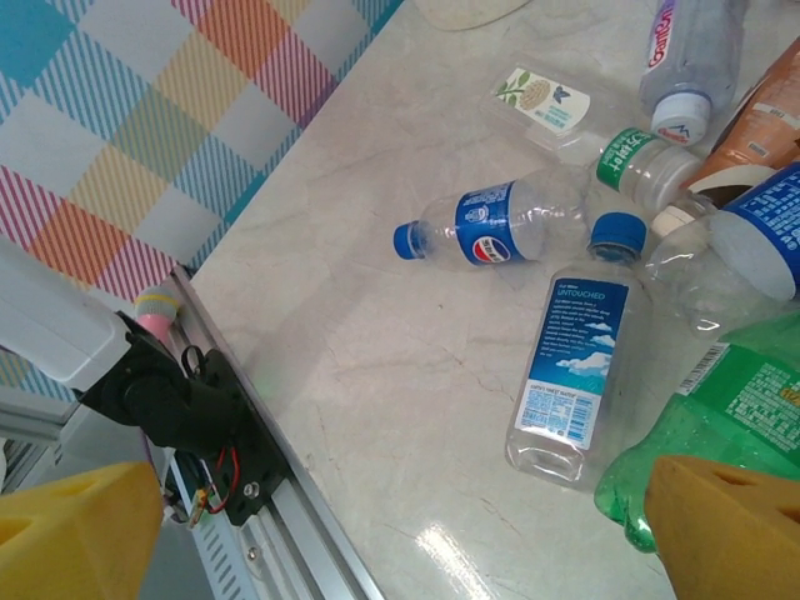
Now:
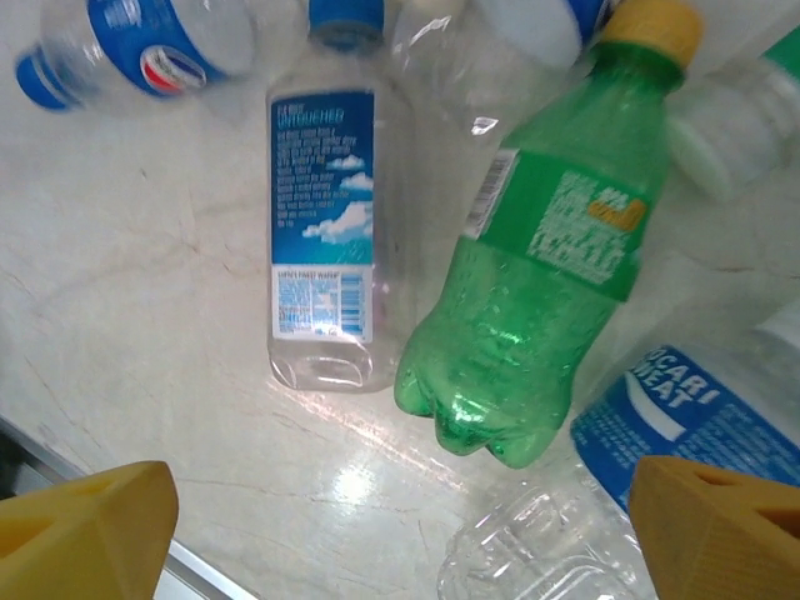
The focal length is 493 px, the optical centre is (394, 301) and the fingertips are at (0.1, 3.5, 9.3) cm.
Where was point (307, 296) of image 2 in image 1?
[548, 405]
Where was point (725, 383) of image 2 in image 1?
out of view
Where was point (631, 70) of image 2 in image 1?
out of view
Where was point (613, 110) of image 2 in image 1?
out of view
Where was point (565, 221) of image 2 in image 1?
[760, 397]
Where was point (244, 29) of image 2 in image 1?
[540, 235]
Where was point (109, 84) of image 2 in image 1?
[448, 250]
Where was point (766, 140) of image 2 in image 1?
out of view
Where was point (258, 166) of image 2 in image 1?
[523, 319]
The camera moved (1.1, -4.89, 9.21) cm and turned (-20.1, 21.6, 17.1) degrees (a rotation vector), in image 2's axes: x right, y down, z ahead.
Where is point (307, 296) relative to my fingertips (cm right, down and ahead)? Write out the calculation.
Match in image 1: (548, 405)
Lens distortion: small
Corrected for the turn = (548, 405) rotated by (20.1, -21.6, -17.1) degrees = (355, 209)
Parallax in y = 209 − 296 = -87 px
Pixels from centre = 209 − 301 = -92 px
Depth = (focal length × move down − pixels from centre × move ahead) / parallax = (493 × (-4.89) − (-92) × 9.21) / (-87) = (-2410.77 − (-847.32)) / (-87) = -1563.45 / (-87) = 18.0 cm
Right of the camera = (x − centre x) × depth / focal length = (307 − 394) × 18.0 / 493 = -3.2 cm
Down from the camera = (y − centre y) × depth / focal length = (296 − 301) × 18.0 / 493 = -0.2 cm
From the fingertips = (right, down, depth) − fingertips = (-3.2, -0.2, 18.0) − (0.1, 3.5, 9.3) = (-3.3, -3.7, 8.7) cm
If I closed now, would that point be between the fingertips? no
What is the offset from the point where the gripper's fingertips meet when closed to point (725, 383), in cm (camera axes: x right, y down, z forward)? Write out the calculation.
Match in image 1: out of view, so can't triangulate
Depth by eye ≈ 13.8 cm
Right of the camera = (x − centre x) × depth / focal length = (725 − 394) × 13.8 / 493 = 9.3 cm
Down from the camera = (y − centre y) × depth / focal length = (383 − 301) × 13.8 / 493 = 2.3 cm
From the fingertips = (right, down, depth) − fingertips = (9.3, 2.3, 13.8) − (0.1, 3.5, 9.3) = (9.2, -1.2, 4.5) cm
If I closed now, would that point be between the fingertips? no
